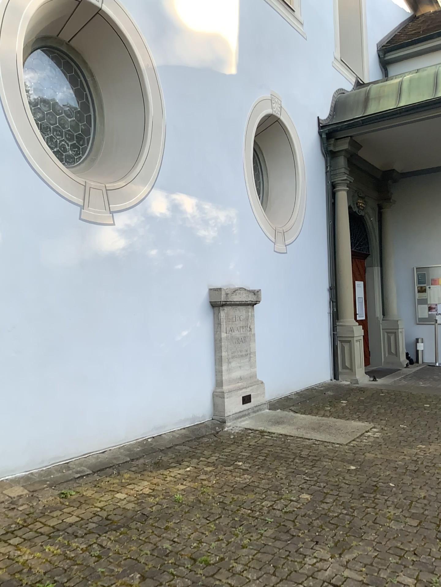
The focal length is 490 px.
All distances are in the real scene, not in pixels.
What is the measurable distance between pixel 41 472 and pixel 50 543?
1.14 metres

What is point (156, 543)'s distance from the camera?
2.78 m

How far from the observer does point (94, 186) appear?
4.49 m

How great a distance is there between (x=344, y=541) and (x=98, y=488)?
1810 millimetres

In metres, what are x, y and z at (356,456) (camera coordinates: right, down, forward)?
(1.22, 1.51, 4.36)

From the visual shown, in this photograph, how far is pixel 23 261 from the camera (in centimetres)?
382

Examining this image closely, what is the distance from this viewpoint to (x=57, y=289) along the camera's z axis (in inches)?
161

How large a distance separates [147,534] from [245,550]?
1.99 feet

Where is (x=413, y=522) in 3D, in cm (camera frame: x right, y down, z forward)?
(121, 147, 304)

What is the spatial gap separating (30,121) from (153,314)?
2.08 m

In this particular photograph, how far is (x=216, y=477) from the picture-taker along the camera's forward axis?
12.6 feet

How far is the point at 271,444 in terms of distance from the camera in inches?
186

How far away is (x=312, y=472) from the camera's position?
3.96m

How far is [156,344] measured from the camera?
4.92 m

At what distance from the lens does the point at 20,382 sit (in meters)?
3.74

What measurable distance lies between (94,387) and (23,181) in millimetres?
1848

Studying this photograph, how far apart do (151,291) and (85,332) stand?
2.92ft

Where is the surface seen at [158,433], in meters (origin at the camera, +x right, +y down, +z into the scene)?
(-0.61, 1.45, 4.85)

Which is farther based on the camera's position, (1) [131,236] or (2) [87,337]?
(1) [131,236]
